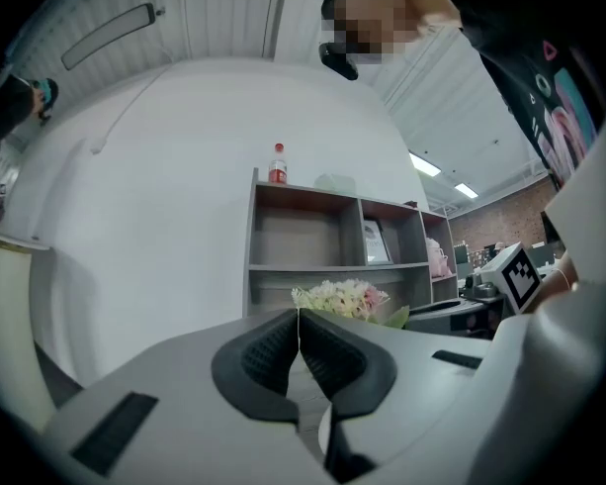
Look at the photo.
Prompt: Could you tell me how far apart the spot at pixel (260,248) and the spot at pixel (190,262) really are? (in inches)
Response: 9.8 inches

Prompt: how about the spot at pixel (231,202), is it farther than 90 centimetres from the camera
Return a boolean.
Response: False

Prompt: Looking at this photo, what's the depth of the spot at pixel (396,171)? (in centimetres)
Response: 88.9 centimetres

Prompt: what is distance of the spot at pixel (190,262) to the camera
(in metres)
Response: 0.431 metres

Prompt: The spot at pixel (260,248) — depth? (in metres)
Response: 0.503 metres

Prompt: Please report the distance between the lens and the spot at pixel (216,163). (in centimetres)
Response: 52.9 centimetres

